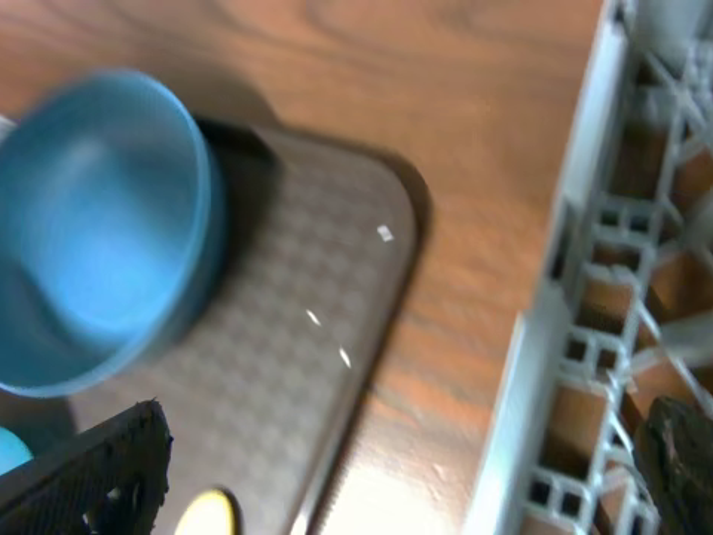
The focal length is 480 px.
farther from viewpoint the point at (69, 477) vs the point at (303, 266): The point at (303, 266)
farther from viewpoint the point at (21, 324) vs the point at (474, 293): The point at (21, 324)
farther from viewpoint the point at (525, 430) vs the point at (511, 86): The point at (511, 86)
the point at (666, 388) observed depth: 20.9 centimeters
